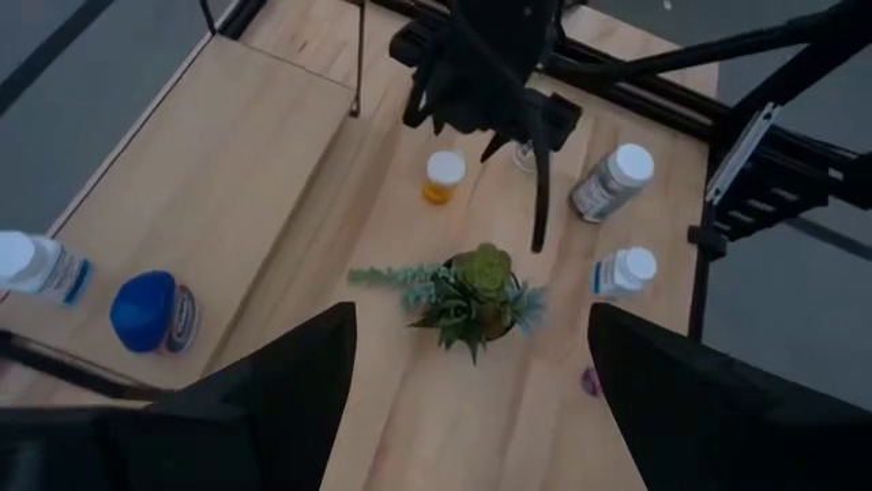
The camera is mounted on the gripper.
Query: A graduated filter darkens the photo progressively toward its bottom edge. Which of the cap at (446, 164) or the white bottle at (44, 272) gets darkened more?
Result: the white bottle
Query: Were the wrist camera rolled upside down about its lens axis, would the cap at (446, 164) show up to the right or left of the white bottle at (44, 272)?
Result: left
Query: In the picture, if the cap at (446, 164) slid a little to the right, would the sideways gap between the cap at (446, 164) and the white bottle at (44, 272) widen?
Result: yes
